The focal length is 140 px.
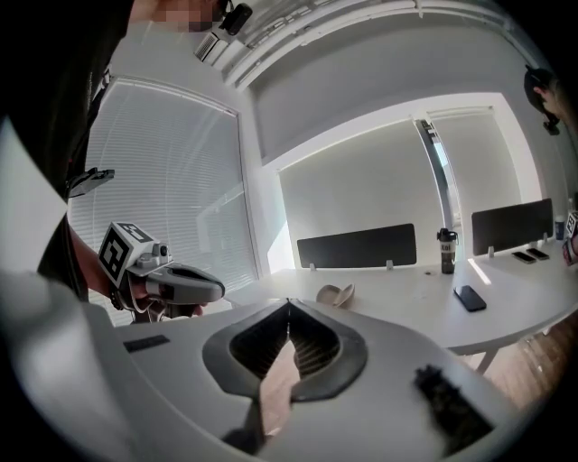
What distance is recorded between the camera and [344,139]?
0.96m

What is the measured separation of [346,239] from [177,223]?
105.2 centimetres

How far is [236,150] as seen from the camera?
1.07m

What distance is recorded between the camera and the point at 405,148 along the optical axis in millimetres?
713

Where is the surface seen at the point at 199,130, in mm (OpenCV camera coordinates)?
(-724, -789, 811)

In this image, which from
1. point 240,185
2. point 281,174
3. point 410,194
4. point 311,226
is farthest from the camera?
point 281,174

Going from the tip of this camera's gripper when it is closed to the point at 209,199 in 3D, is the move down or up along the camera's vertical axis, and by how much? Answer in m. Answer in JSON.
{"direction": "up", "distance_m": 0.264}

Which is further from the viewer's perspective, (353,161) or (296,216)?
(296,216)

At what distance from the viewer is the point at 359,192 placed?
948mm

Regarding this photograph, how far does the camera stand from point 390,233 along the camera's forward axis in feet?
2.22

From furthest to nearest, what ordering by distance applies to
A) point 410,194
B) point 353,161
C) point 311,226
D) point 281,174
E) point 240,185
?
point 281,174, point 311,226, point 240,185, point 353,161, point 410,194

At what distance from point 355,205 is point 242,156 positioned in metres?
1.05

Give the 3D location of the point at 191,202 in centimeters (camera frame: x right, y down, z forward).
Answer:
(-63.9, -17.9, 75.9)

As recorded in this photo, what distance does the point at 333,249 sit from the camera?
2.960 ft

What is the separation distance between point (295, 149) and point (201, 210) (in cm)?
89.5

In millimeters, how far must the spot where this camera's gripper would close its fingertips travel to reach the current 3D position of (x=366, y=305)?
507

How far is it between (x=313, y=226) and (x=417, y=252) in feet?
2.62

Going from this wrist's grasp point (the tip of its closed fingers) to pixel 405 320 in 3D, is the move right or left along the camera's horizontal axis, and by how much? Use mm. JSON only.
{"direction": "right", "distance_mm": 355}

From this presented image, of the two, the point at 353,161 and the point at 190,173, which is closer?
the point at 190,173

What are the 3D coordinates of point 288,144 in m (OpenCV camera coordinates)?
(-0.022, -0.758, 1.093)

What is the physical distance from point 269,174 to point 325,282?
113.4 cm

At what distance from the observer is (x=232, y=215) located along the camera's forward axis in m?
0.98

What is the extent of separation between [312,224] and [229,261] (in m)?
0.74

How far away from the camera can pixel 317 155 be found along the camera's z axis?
3.666 ft

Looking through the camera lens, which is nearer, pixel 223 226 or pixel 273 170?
pixel 223 226

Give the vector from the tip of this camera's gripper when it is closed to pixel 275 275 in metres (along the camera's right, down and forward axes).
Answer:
(-0.122, 0.314, 0.958)

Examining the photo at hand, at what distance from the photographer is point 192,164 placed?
2.547ft
